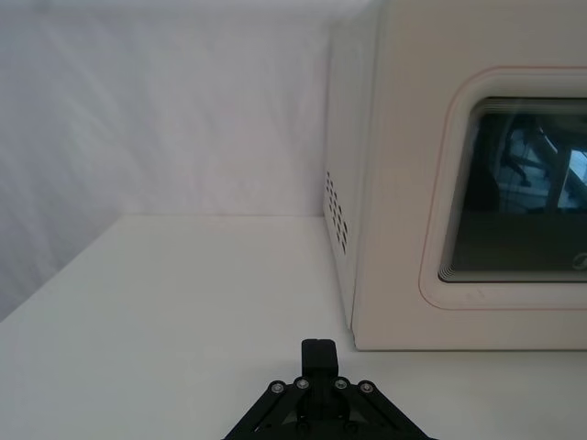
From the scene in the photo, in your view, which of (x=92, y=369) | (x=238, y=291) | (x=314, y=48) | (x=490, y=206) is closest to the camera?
(x=490, y=206)

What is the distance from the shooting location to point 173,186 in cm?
52.4

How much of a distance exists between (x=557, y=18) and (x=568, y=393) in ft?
0.745

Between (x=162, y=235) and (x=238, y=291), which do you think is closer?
(x=238, y=291)

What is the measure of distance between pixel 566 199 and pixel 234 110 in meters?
0.385

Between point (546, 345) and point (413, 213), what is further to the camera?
point (546, 345)

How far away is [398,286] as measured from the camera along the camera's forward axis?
0.240m

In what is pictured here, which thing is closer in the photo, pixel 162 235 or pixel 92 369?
pixel 92 369

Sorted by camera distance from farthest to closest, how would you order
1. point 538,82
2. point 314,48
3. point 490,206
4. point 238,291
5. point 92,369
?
point 314,48, point 238,291, point 92,369, point 490,206, point 538,82

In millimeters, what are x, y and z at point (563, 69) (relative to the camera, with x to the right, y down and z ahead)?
(140, -79, 189)

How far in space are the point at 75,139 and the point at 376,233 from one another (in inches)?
17.93

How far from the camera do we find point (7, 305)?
0.595 m

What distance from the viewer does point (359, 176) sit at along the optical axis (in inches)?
9.15

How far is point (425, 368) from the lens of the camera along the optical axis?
257 mm

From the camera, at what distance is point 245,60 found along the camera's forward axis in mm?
459

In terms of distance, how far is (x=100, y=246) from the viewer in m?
0.441

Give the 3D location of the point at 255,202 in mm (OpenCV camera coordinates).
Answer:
(-61, -27, 538)

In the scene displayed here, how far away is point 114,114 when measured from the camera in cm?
47.9

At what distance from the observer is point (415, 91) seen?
0.625ft

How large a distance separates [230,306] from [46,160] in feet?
1.220

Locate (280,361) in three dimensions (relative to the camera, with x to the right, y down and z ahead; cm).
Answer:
(-1.2, 10.4, 26.6)

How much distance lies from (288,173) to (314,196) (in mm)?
51

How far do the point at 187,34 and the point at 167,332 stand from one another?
354 mm
